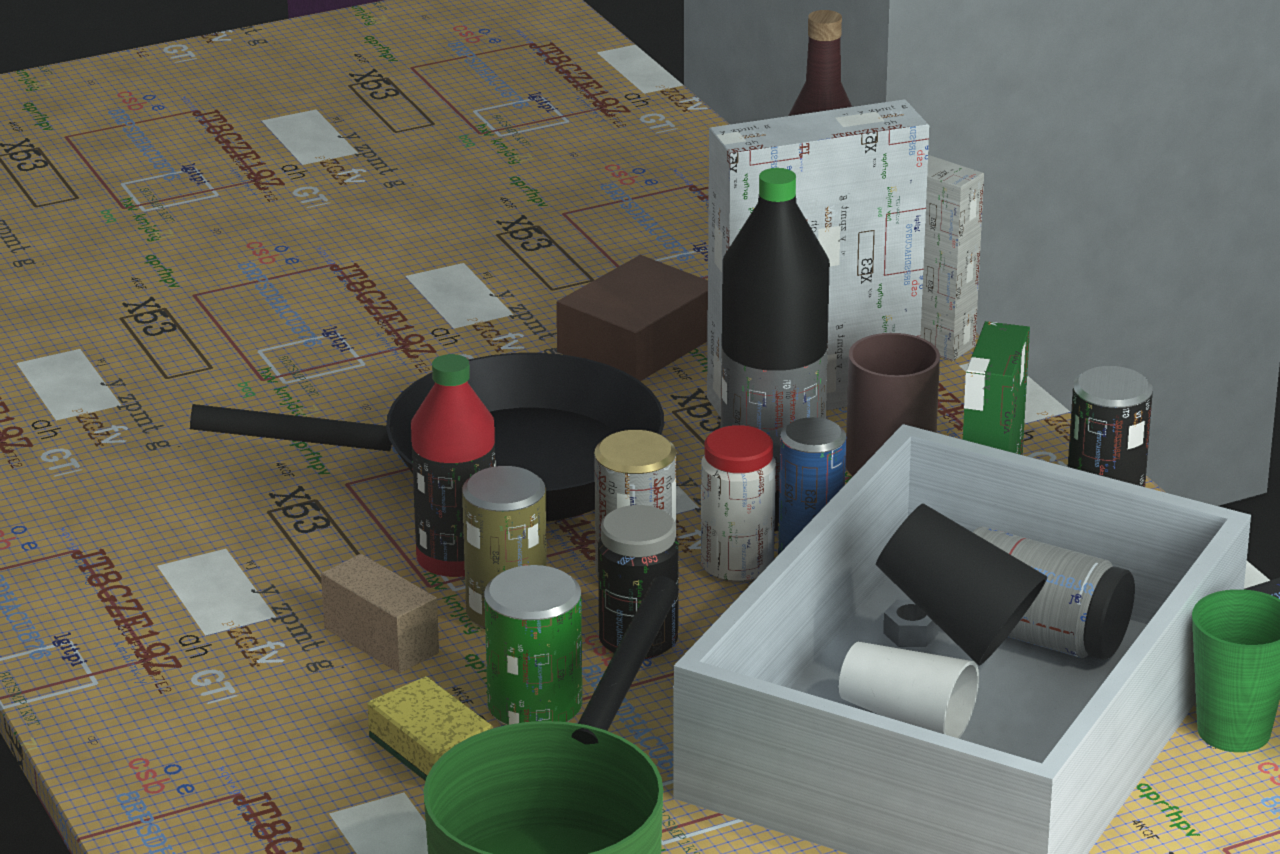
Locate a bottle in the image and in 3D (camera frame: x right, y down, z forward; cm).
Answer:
(447, 463), at (-15.6, 3.0, 291.9)

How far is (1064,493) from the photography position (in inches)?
113.63

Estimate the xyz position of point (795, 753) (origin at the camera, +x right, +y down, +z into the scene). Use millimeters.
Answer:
(113, 238, 2627)

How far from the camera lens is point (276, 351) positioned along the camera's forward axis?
10.847ft

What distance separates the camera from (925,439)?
2929 mm

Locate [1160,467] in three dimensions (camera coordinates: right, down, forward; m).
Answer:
(0.668, 0.052, 4.631)

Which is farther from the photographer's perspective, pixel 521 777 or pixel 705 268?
pixel 705 268

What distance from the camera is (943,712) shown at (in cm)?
272.3

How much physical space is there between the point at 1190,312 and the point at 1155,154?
9.68 inches

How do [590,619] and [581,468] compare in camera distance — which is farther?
[581,468]

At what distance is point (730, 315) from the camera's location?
9.693 feet

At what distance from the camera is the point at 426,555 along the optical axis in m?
2.975

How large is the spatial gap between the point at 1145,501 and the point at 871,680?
0.912 feet

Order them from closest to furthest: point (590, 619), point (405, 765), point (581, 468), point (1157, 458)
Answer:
point (405, 765) < point (590, 619) < point (581, 468) < point (1157, 458)

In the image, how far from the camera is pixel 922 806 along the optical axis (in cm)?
259.2

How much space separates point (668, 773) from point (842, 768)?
0.176 m

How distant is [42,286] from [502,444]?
0.540 metres

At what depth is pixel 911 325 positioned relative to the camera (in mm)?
3193
